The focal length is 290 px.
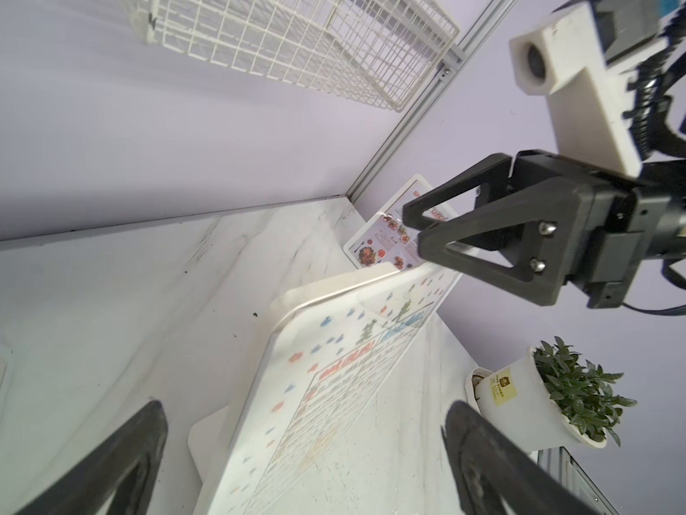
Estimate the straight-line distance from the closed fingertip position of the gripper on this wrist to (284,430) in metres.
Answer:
0.10

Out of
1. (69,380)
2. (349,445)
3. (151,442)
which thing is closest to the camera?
(151,442)

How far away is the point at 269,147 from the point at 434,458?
560mm

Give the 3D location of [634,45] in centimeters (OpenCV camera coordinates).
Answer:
(13.1, -9.0, 14.5)

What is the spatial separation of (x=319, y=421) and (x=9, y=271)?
363 millimetres

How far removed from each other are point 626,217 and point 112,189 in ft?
1.60

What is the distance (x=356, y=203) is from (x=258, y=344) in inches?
31.73

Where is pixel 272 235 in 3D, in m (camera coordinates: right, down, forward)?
(-0.142, -0.040, 0.559)

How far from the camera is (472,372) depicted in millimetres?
673

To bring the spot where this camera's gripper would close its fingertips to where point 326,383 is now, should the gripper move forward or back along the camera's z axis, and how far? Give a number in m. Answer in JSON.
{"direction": "forward", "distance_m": 0.084}

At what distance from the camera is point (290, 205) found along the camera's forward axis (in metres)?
0.66

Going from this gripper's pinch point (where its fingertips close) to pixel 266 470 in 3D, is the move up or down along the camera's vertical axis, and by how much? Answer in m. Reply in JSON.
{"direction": "down", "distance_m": 0.091}

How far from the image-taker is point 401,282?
16.8cm

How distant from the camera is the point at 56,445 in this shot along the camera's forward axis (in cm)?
23.3

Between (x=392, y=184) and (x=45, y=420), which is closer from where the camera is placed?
(x=45, y=420)

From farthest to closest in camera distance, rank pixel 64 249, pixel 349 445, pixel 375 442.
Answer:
pixel 375 442, pixel 349 445, pixel 64 249

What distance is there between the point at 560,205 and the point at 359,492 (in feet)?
1.29

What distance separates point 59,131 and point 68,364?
0.736 feet

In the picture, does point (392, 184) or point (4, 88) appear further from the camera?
point (392, 184)

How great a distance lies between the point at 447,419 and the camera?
101 millimetres

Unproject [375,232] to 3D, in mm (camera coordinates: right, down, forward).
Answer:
(68, -52, 645)

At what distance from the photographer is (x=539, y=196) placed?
0.16 m

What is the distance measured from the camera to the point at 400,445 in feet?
1.52

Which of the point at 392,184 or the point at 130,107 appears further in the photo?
the point at 392,184

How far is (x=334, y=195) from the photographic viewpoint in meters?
0.83

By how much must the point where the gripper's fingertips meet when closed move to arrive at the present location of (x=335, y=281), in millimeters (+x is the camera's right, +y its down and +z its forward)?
(6, -39, 31)

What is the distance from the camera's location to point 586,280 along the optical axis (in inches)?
6.71
